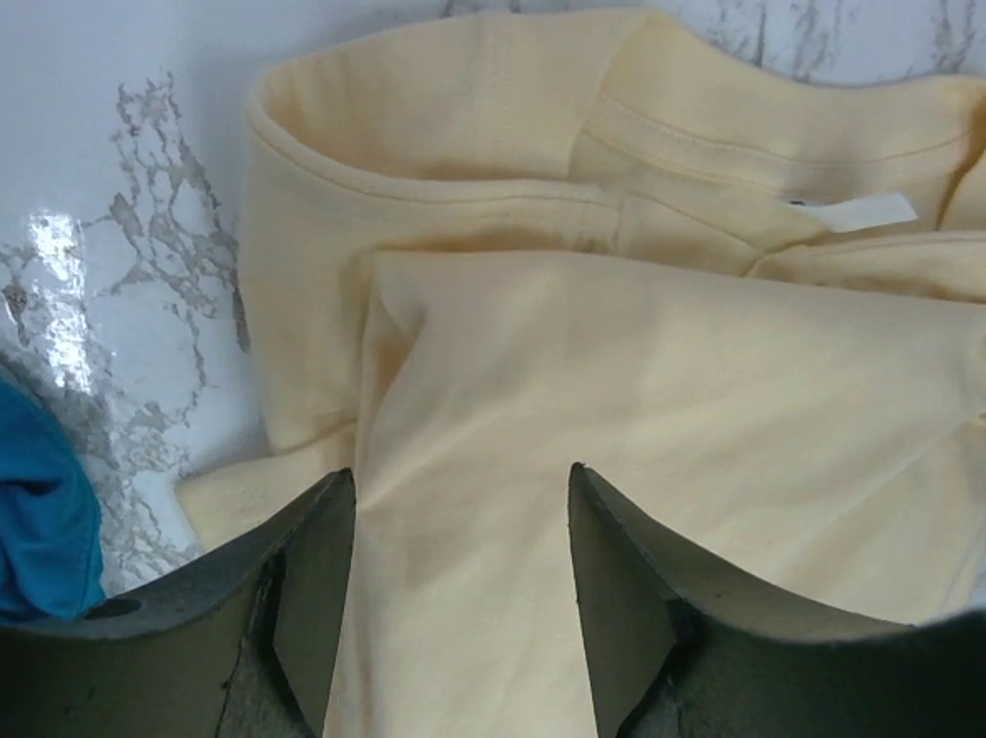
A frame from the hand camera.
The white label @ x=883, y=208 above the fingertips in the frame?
Yes.
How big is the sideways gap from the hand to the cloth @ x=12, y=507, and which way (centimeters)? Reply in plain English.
Relative to the jaws, the side-to-side position of the cloth @ x=12, y=507 is 9.5 centimeters to the left.
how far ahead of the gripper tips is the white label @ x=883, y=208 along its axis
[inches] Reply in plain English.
To be level with the white label @ x=883, y=208, the gripper must still advance 3.8 inches.
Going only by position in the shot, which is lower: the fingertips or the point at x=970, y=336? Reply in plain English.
In the shot, the fingertips appear lower than the point at x=970, y=336.
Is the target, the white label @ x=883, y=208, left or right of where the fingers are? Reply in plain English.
To reach the white label @ x=883, y=208, the hand has to go right.
